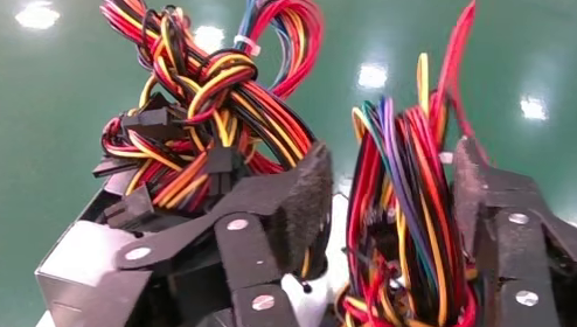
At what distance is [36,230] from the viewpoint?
4.582ft

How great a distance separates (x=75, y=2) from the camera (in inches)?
82.51

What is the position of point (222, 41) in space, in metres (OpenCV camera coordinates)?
(-0.248, -0.473, 2.006)

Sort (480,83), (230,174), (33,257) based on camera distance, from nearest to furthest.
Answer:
1. (230,174)
2. (33,257)
3. (480,83)

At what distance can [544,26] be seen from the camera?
2.20 metres

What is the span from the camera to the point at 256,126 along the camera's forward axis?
0.723 feet

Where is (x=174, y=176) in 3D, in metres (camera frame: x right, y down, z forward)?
(-0.046, 0.005, 0.220)

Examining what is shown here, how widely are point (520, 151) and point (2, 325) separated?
60.51 inches

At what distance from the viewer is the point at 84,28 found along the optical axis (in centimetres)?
198.2

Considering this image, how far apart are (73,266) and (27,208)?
4.455 ft

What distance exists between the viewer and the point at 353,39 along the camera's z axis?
2076mm

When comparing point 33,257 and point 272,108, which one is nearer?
point 272,108

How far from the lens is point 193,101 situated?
0.21m

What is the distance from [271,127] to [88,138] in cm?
152.1

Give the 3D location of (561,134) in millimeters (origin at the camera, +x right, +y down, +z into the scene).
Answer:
(984, -102, 1723)

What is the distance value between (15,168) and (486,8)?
1.99m

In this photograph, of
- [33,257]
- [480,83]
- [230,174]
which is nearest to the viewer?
[230,174]

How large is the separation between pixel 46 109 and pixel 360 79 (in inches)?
41.45

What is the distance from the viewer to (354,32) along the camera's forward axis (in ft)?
6.93

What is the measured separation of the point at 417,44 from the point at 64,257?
6.648 ft

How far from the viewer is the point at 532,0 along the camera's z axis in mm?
2362
